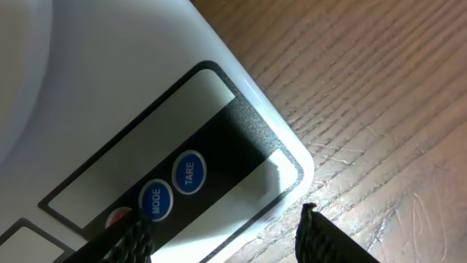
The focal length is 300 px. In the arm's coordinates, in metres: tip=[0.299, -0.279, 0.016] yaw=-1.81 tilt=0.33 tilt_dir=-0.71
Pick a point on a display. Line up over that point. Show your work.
Display: at (138, 145)
Where the gripper would land: (221, 216)
Error right in the image ≈ -0.025 m
Error up in the image ≈ 0.027 m
Image right, in the arm's axes = (cos(yaw), sin(yaw)) = (cos(-1.81), sin(-1.81)) = (-0.237, -0.972)
Image up, in the arm's axes = (-sin(yaw), cos(yaw)) = (0.972, -0.237)
Move = error right · image right + error up · image up = -0.025 · (-0.237, -0.972) + 0.027 · (0.972, -0.237) = (0.032, 0.018) m
New position = tip + move = (0.299, -0.279) + (0.032, 0.018) = (0.331, -0.261) m
Length of the move = √(0.032² + 0.018²) = 0.037 m
Lined up already (within 0.02 m)? 0.037 ≥ 0.02, so no
